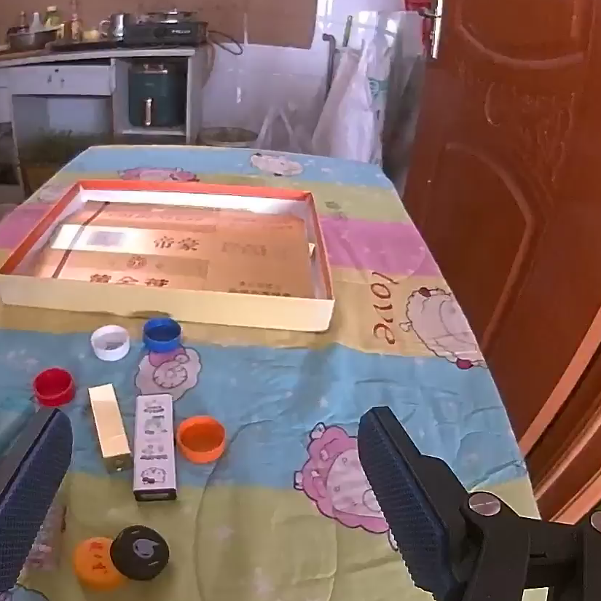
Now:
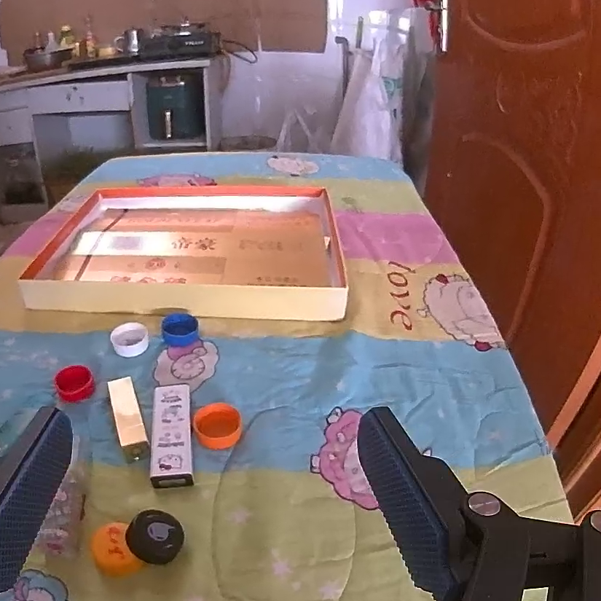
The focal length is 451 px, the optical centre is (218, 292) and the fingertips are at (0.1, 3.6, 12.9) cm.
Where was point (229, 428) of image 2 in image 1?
[212, 441]
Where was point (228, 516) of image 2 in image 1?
[211, 532]
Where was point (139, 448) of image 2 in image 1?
[121, 459]
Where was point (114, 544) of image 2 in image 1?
[98, 559]
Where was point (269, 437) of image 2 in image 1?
[251, 452]
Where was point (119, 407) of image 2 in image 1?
[100, 415]
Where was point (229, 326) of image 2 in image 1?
[211, 333]
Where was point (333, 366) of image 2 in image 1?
[316, 380]
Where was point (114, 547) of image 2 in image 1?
[97, 562]
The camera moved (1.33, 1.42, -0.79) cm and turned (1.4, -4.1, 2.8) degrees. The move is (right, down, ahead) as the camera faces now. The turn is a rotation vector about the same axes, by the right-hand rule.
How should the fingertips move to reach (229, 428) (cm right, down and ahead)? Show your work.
Same point in image 1: (212, 441)
Lens distortion: too large to triangulate
Estimated depth ≈ 28.0 cm
Right of the camera ≈ 0.7 cm
Down from the camera ≈ 8.7 cm
From the fingertips = (right, down, depth) - fingertips = (0.7, 8.7, 28.0) - (0.1, 3.6, 12.9) = (0.6, 5.1, 15.1) cm
Would closing now pinch that exact spot? no
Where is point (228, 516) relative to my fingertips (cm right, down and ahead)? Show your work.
Same point in image 1: (211, 532)
Lens distortion: too large to triangulate
Estimated depth ≈ 23.2 cm
Right of the camera ≈ 0.6 cm
Down from the camera ≈ 12.6 cm
From the fingertips = (right, down, depth) - fingertips = (0.6, 12.6, 23.2) - (0.1, 3.6, 12.9) = (0.5, 9.0, 10.3) cm
Would closing now pinch that exact spot? no
